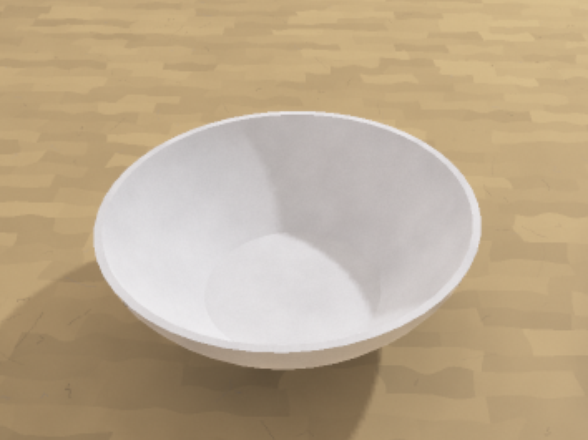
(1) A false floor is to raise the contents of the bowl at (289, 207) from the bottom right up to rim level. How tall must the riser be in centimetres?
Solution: 4.3 centimeters.
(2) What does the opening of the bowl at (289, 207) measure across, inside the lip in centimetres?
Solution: 14.1 centimeters.
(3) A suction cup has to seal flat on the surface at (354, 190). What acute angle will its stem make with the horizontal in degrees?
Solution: 42 deg.
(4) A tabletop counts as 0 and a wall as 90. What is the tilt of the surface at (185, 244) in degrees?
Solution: 45 deg.
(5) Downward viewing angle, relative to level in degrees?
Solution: 39 deg.
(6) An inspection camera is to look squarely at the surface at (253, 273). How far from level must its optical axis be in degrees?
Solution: 90 deg.
